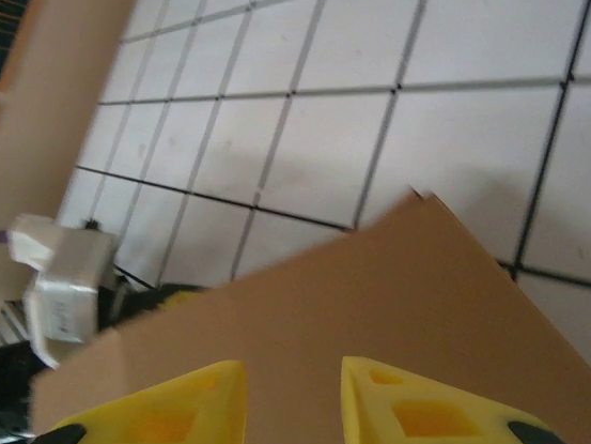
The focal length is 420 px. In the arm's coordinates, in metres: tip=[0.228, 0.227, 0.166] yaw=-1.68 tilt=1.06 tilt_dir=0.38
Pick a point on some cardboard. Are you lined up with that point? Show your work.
Cardboard: at (289, 327)
Going straight down, the gripper lands at: (497, 394)
Gap right in the picture ~ -0.038 m
Gap up in the picture ~ 0.022 m
Picture right, in the arm's axes = (cos(yaw), sin(yaw)) = (cos(-1.68), sin(-1.68)) = (-0.109, -0.994)
Picture up, in the arm's axes = (-sin(yaw), cos(yaw)) = (0.994, -0.109)
Move = gap right * picture right + gap up * picture up = -0.038 * (-0.109, -0.994) + 0.022 * (0.994, -0.109) = (0.026, 0.035) m
Goal = tip + move = (0.228, 0.227) + (0.026, 0.035) = (0.254, 0.262) m
Length of the move = sqrt(0.026**2 + 0.035**2) = 0.044 m
Lined up (within 0.02 m)? 0.044 >= 0.02, so no
